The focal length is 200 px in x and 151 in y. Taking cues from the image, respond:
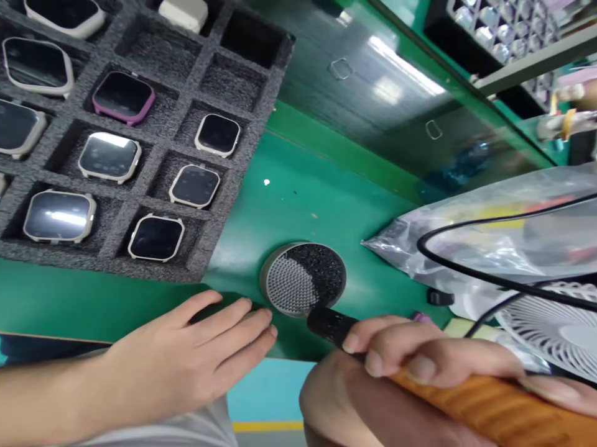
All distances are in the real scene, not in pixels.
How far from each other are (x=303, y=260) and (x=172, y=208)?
0.567ft

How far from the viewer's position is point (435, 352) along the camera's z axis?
0.147m

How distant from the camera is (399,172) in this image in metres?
0.399

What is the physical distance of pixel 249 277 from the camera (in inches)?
8.84

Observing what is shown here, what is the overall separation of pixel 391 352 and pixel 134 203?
225 mm

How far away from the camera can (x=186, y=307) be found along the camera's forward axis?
0.155 metres

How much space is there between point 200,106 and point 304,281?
28.0 centimetres

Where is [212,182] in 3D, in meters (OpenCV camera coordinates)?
(-0.079, -0.050, 0.165)

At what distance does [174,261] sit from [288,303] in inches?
6.03

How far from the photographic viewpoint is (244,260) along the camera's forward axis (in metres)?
0.224

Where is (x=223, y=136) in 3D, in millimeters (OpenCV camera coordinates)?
(-86, -133, 209)

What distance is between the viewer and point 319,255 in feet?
0.863

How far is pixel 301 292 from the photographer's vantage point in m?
0.258

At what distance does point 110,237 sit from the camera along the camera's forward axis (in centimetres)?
11.4

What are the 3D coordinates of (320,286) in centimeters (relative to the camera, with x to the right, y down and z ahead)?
(2.2, 10.6, 27.5)

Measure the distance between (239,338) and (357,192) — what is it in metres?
0.285

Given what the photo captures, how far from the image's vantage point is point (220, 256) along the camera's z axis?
8.17 inches
